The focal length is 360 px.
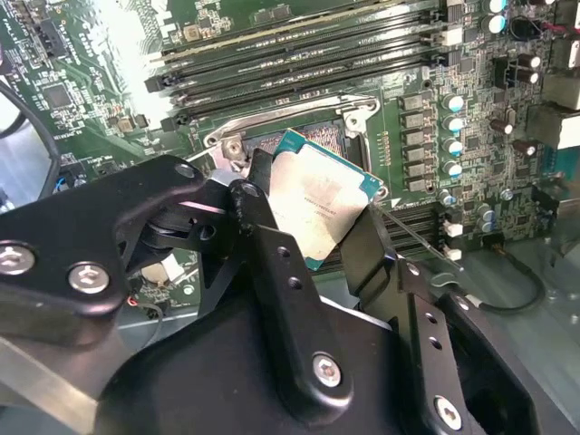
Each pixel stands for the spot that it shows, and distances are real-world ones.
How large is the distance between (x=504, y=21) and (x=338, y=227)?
0.451ft

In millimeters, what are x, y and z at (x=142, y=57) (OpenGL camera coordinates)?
(-77, 84, -188)

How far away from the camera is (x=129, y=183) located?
3.48 inches

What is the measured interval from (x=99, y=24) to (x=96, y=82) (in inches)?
1.15

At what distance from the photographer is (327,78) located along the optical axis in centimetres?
19.4

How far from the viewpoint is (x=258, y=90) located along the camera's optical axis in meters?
0.197

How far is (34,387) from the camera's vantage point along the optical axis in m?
0.054

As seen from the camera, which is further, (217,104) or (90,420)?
(217,104)

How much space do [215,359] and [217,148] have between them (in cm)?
15.5

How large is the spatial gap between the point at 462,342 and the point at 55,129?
22.8 cm

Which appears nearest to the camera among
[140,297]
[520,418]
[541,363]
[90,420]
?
[90,420]

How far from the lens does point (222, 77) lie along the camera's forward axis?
19.2 cm

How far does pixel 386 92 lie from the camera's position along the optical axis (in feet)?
0.660

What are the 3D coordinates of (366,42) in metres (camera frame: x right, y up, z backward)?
(0.041, 0.091, -0.187)

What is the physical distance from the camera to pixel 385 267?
123 millimetres

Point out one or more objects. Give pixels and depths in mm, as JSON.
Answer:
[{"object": "cpu", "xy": [319, 210], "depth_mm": 146}]

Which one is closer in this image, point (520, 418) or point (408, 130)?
point (520, 418)

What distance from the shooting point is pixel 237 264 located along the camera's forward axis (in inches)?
3.61
